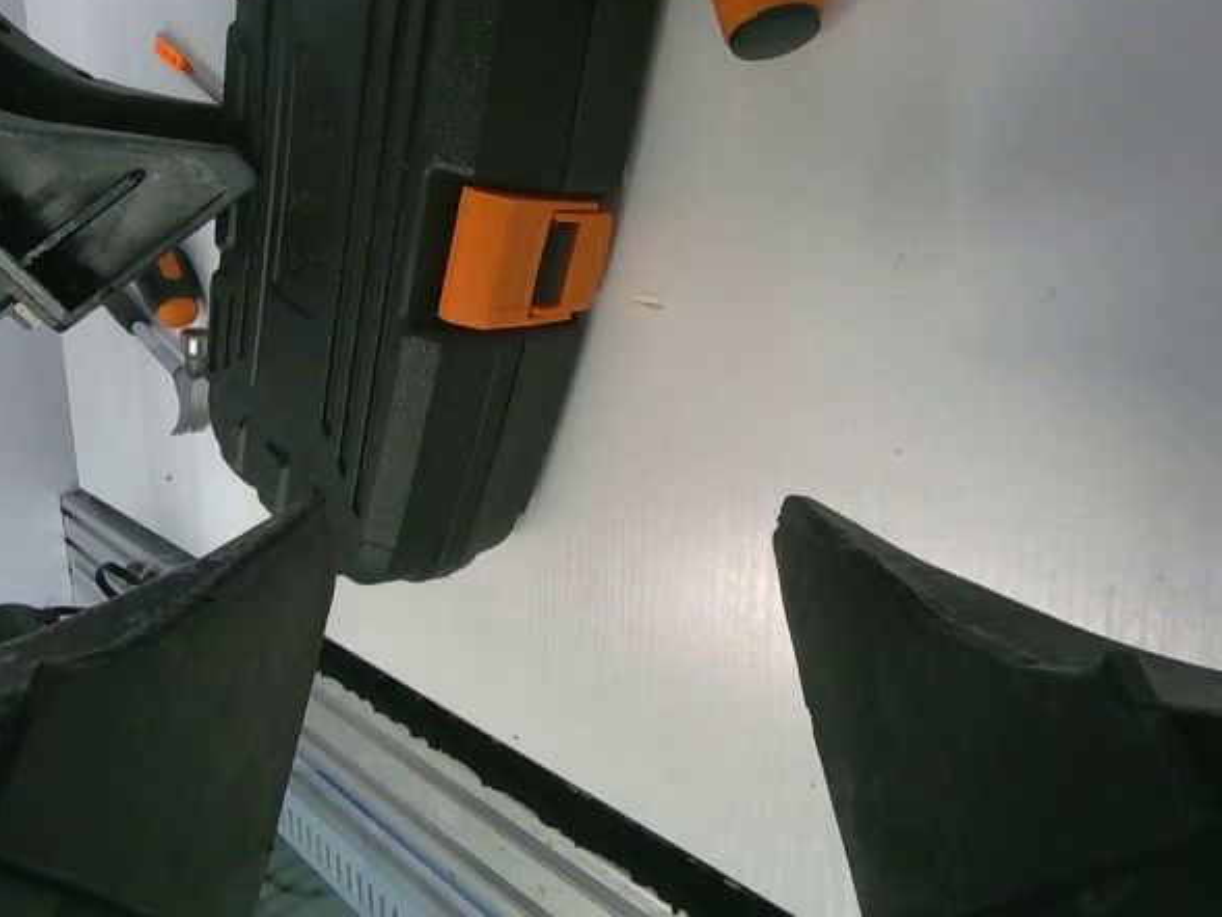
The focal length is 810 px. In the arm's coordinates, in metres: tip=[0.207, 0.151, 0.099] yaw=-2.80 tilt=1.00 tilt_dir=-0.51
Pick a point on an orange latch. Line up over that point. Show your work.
Orange latch: pixel (528, 258)
Spot straight below the gripper: (807, 433)
Gap right in the image ≈ -0.066 m
Gap up in the image ≈ 0.044 m
Image right, in the arm's axes = (cos(yaw), sin(yaw)) = (cos(-2.80), sin(-2.80)) = (-0.942, -0.335)
Image up, in the arm's axes = (-sin(yaw), cos(yaw)) = (0.335, -0.942)
Move = gap right × image right + gap up × image up = -0.066 × (-0.942, -0.335) + 0.044 × (0.335, -0.942) = (0.077, -0.019) m
Goal = tip + move = (0.207, 0.151) + (0.077, -0.019) = (0.284, 0.132) m
Length of the move = √(0.077² + (-0.019)²) = 0.079 m
Lined up before the move (within 0.02 m)? 0.079 ≥ 0.02, so no
